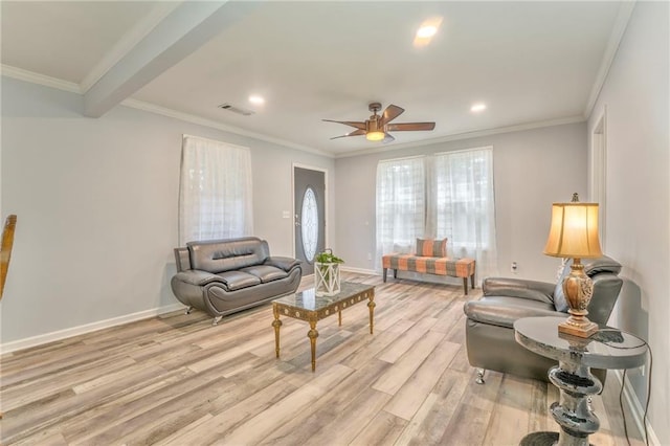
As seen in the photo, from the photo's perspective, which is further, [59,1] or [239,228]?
[239,228]

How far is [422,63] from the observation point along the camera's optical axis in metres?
2.85

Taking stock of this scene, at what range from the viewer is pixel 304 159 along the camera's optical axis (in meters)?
6.22

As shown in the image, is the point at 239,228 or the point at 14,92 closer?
the point at 14,92

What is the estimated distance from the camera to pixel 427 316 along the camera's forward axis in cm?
381

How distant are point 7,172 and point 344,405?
3.69 metres

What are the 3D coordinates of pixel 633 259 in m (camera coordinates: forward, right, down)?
(2.13, 2.07, 0.25)

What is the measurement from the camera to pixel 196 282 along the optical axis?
3.46 meters

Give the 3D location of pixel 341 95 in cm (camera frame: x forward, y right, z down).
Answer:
(359, 8, -148)

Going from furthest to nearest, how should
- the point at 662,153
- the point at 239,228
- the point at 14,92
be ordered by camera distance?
the point at 239,228 > the point at 14,92 > the point at 662,153

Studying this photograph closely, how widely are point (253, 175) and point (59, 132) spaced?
2.52m

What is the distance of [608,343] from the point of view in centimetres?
149

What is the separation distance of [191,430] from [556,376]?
2.06m

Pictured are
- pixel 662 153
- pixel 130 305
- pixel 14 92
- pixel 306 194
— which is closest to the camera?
pixel 662 153

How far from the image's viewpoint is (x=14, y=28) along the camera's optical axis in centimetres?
235

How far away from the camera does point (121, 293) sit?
12.0 ft

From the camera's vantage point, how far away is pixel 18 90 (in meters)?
2.97

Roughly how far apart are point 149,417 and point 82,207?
2.54 m

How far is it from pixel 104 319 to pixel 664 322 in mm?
4761

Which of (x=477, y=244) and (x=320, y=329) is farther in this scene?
(x=477, y=244)

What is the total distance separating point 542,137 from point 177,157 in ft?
17.7

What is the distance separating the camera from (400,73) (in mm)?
3045

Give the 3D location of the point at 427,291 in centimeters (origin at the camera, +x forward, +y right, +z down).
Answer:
(504, 152, 112)
